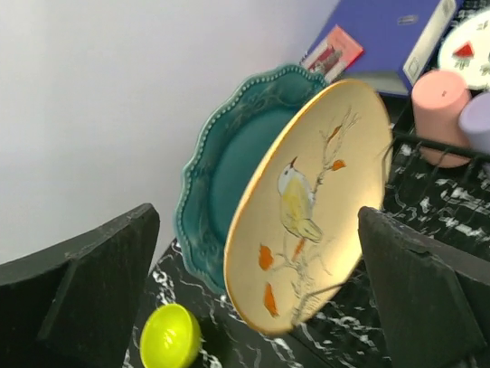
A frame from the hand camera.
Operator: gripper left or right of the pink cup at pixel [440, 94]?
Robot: Left.
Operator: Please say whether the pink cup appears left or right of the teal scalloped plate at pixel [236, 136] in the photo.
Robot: Right.
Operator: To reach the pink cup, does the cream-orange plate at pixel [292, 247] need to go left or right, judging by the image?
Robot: Right.
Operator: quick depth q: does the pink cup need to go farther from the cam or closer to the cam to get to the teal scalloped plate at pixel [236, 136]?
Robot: Closer.
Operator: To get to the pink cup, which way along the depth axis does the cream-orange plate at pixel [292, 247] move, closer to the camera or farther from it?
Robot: Farther.
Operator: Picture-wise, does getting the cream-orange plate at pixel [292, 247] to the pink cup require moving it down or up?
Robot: Up.
